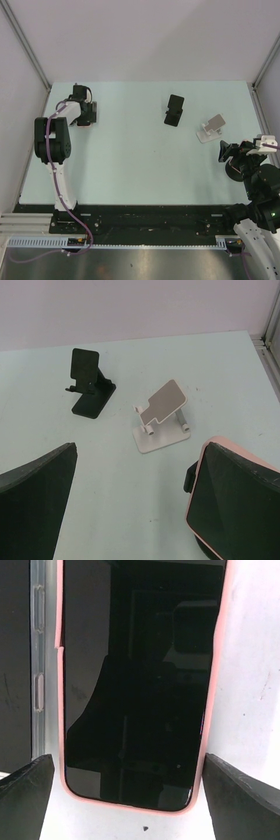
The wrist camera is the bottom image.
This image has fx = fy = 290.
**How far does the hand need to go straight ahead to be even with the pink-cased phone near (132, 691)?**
The along-axis distance from the fingertips to the pink-cased phone near (132, 691) works out to 1.4 cm.

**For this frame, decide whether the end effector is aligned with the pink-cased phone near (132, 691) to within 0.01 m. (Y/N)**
N

